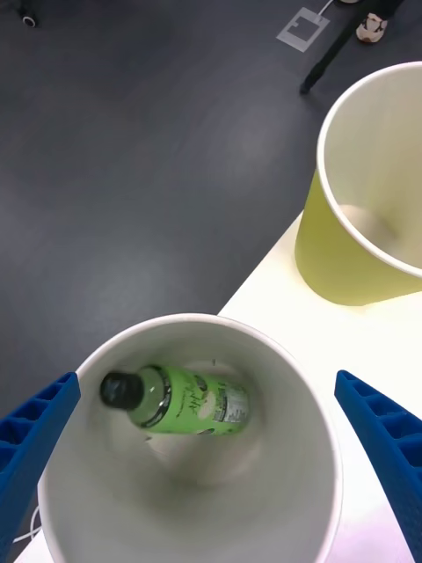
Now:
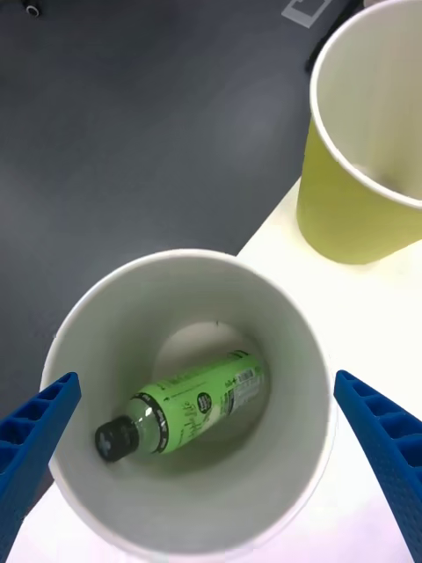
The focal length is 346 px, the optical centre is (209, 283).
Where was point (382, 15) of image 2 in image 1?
[387, 80]
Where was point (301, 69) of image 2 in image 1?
[296, 93]
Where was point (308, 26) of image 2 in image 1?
[302, 51]
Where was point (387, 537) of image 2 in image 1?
out of view
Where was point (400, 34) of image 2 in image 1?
[403, 96]
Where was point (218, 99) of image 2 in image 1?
[214, 118]
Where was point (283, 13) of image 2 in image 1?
[278, 37]
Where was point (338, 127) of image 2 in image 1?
[339, 173]
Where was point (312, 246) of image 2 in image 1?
[310, 285]
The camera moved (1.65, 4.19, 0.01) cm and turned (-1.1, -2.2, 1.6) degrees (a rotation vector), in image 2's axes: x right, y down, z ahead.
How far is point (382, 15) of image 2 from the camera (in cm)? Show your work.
In image 1: (387, 80)
Lens distortion: small
With the camera's turn undone = (387, 80) rotated by (1.1, 2.2, -1.6) degrees = (400, 61)
Parallax in y = 61 − 15 = 46 px
Pixels from centre = 61 − 283 = -222 px
Depth = (focal length × move down − pixels from centre × move ahead) / parallax = (346 × 4.19 − (-222) × 0.01) / 46 = (1449.74 − (-2.22)) / 46 = 1451.96 / 46 = 31.6 cm
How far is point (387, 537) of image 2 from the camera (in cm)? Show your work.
In image 1: out of view, so can't triangulate
Depth by eye ≈ 40.1 cm
